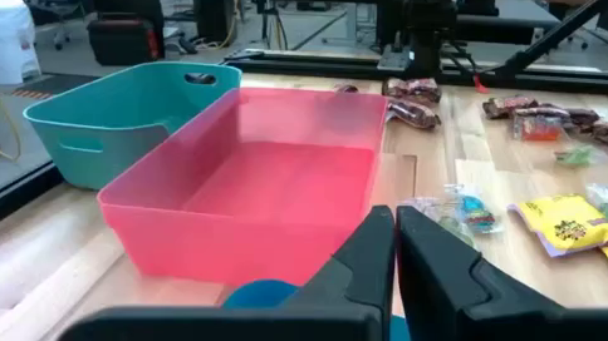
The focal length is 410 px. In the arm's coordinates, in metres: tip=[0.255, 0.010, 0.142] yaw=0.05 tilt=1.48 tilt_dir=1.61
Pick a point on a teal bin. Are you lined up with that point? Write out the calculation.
Teal bin: pixel (104, 134)
Going straight down, the gripper lands: below the picture
Offset right in the picture ≈ -0.226 m
Offset up in the picture ≈ 0.230 m
Picture right, in the arm's axes = (cos(yaw), sin(yaw)) = (cos(0.05), sin(0.05)) = (0.999, 0.050)
Picture up, in the arm's axes = (-sin(yaw), cos(yaw)) = (-0.050, 0.999)
Move = offset right * picture right + offset up * picture up = -0.226 * (0.999, 0.050) + 0.230 * (-0.050, 0.999) = (-0.237, 0.218) m
Goal = tip + move = (0.255, 0.010) + (-0.237, 0.218) = (0.018, 0.228) m
Distance to move = sqrt((-0.237)^2 + 0.218^2) = 0.322 m
Lined up (within 0.02 m)? 0.322 >= 0.02, so no
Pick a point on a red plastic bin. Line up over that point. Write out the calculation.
Red plastic bin: pixel (285, 193)
Going straight down, the gripper lands: below the picture
Offset right in the picture ≈ -0.077 m
Offset up in the picture ≈ 0.256 m
Picture right, in the arm's axes = (cos(yaw), sin(yaw)) = (cos(0.05), sin(0.05)) = (0.999, 0.050)
Picture up, in the arm's axes = (-sin(yaw), cos(yaw)) = (-0.050, 0.999)
Move = offset right * picture right + offset up * picture up = -0.077 * (0.999, 0.050) + 0.256 * (-0.050, 0.999) = (-0.090, 0.252) m
Goal = tip + move = (0.255, 0.010) + (-0.090, 0.252) = (0.165, 0.262) m
Distance to move = sqrt((-0.090)^2 + 0.252^2) = 0.268 m
Lined up to begin with (within 0.02 m)? 0.268 >= 0.02, so no
